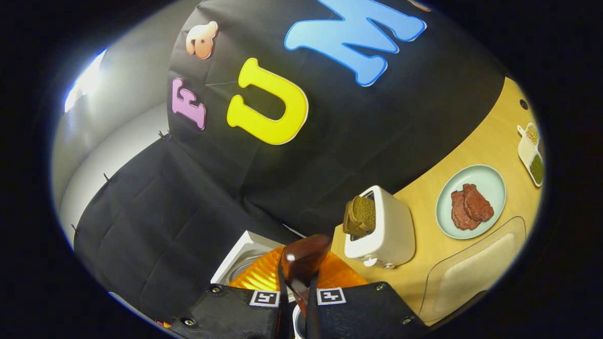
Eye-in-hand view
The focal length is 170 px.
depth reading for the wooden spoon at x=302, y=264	82 millimeters.
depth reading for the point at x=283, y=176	658 millimeters.
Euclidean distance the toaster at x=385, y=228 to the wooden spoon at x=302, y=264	289 millimeters.
